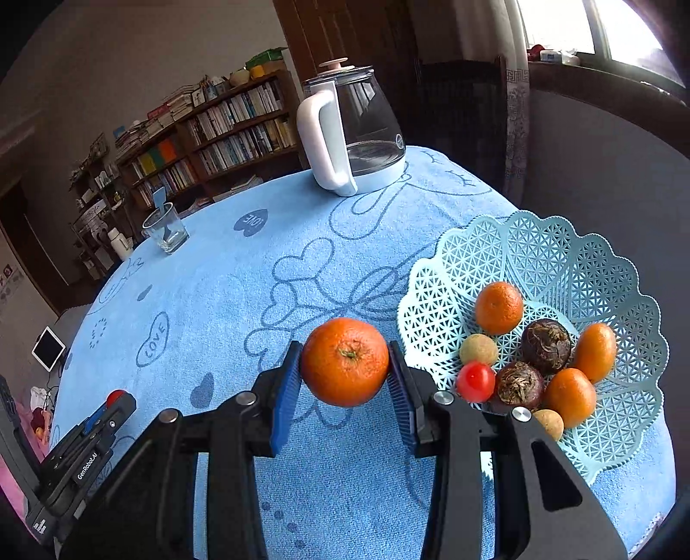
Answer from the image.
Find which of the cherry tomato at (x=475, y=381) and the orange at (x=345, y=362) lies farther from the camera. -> the cherry tomato
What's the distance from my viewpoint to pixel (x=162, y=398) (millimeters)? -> 207 mm
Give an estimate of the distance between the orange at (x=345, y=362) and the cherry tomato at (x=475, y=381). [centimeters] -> 9.1 cm
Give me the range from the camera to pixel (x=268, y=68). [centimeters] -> 114.7 cm
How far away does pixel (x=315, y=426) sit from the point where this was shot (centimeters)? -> 16.8 cm
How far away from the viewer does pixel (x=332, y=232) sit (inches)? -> 12.4 in
